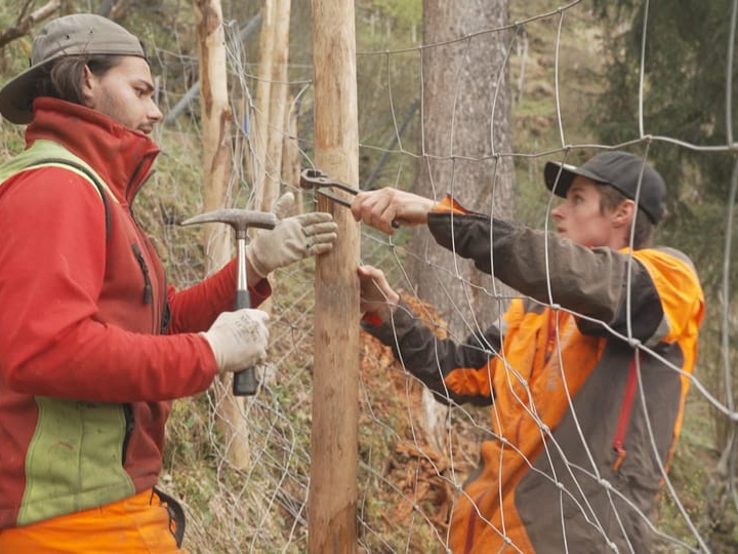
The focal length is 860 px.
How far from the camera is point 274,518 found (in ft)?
14.9

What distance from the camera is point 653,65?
797cm

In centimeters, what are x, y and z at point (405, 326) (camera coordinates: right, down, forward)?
(12, 17, 286)

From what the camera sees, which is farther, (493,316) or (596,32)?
(596,32)

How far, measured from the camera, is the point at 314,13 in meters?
2.51

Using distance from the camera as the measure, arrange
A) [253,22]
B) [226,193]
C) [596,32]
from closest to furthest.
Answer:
[226,193], [253,22], [596,32]

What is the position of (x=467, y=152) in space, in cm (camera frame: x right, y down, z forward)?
(68, -86, 591)

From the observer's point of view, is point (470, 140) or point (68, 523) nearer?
point (68, 523)

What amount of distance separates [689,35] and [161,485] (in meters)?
6.08

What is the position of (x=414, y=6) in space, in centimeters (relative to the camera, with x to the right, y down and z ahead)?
(63, -370, 1178)

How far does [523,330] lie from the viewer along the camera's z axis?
268cm

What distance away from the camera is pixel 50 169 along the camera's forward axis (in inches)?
74.6

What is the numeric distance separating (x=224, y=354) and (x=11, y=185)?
59 cm

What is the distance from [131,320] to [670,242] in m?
6.91

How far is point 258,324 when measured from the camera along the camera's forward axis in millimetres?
2152

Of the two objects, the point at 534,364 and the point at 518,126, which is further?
the point at 518,126

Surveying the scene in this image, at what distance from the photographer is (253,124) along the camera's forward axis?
4730 millimetres

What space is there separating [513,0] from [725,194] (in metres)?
8.13

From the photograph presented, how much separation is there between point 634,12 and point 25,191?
782 cm

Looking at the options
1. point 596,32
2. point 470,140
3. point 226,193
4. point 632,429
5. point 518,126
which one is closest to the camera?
point 632,429

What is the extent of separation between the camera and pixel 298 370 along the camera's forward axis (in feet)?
17.9

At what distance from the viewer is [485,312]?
6.36 meters

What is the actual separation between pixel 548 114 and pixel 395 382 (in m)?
10.5
